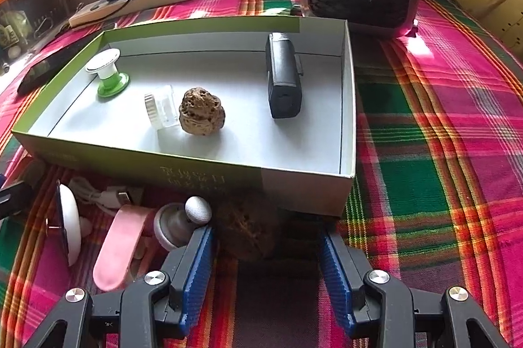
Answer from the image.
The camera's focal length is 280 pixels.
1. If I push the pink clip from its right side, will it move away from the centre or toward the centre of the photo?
away from the centre
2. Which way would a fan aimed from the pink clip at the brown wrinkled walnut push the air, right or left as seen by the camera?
right
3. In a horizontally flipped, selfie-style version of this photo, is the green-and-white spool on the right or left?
right
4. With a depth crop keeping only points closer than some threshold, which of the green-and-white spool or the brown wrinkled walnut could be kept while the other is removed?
the brown wrinkled walnut
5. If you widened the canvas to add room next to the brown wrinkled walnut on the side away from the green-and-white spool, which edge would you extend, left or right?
right
